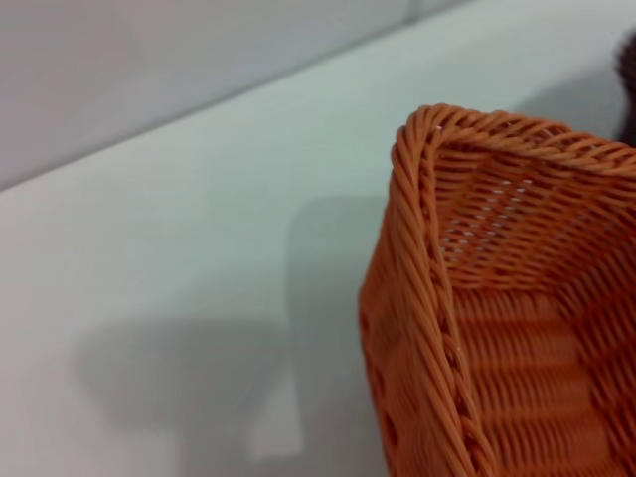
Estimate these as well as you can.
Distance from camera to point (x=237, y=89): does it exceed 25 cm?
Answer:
yes
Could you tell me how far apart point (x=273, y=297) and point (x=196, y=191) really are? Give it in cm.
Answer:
8.5 cm
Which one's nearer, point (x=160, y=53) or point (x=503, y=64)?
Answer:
point (x=160, y=53)
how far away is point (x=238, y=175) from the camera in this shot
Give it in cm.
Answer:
38.3 cm
